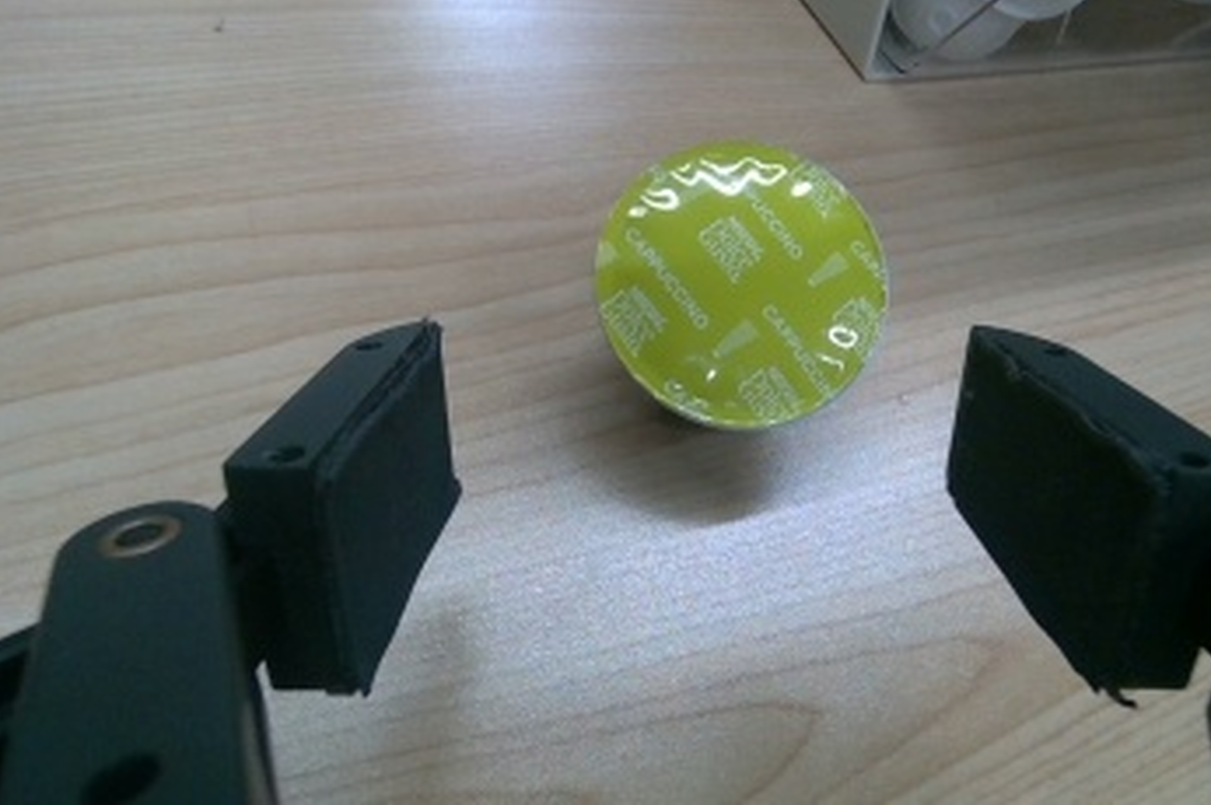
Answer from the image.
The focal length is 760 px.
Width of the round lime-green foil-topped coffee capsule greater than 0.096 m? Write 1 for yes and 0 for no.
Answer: 0
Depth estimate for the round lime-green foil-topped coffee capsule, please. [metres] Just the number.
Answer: 0.134
